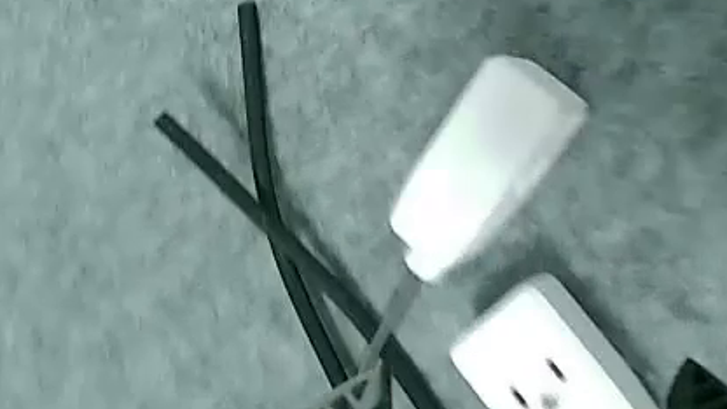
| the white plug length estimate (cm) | 6.3 |
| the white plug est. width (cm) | 2.9 |
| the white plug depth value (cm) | 19.3 |
